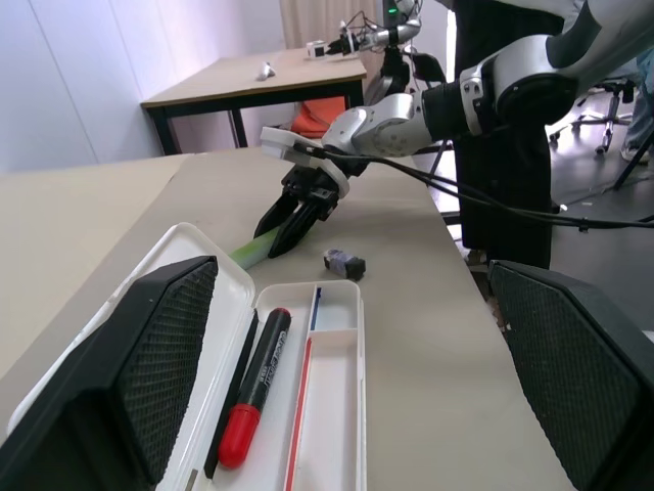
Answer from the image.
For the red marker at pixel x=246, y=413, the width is 1.5 cm.
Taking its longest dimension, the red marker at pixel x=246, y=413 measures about 10.7 cm.
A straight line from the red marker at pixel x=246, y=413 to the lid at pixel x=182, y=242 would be 12.4 cm long.
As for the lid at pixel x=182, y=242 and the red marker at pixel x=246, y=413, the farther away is the lid.
